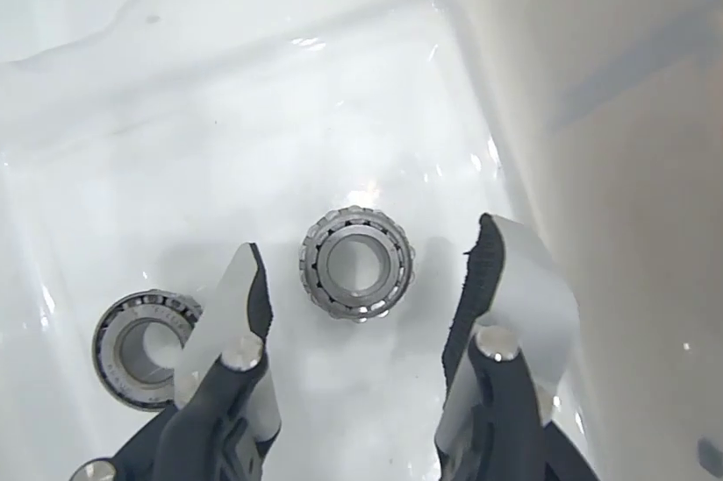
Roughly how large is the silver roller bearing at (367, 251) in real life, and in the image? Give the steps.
Physical span ≈ 3.5 cm
Edge pixels: (316, 303), (396, 223)
Apparent span = sqrt((396 - 316)^2 + (303 - 223)^2) = 113 px
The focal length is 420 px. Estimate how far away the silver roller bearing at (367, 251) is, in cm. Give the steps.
Depth = focal length * physical span / apparent span = 420 * 3.5 / 113 = 13.0 cm
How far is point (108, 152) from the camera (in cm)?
14.2
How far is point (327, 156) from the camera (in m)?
0.144
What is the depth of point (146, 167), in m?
0.142
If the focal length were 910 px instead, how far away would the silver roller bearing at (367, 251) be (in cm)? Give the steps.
Depth = focal length * physical span / apparent span = 910 * 3.5 / 113 = 28.2 cm
